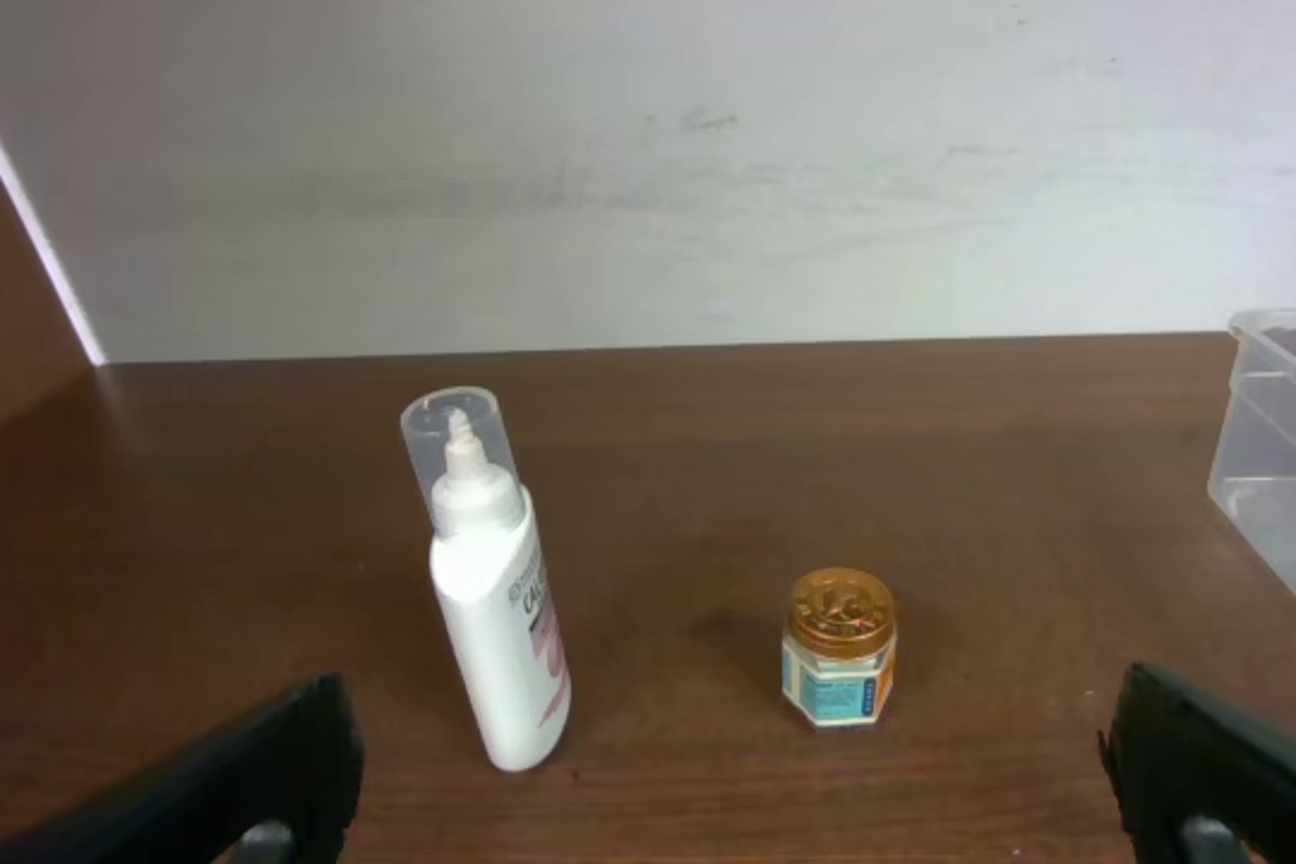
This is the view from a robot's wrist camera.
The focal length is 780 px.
For an observer opposite the camera and looking at it, does the jar at x=838, y=634 appear to the left of the bottle at x=486, y=550?
Answer:
yes
Which arrow key, right or left, moves a cursor on this image from the jar at x=838, y=634 toward the bottle at x=486, y=550?
Answer:
left
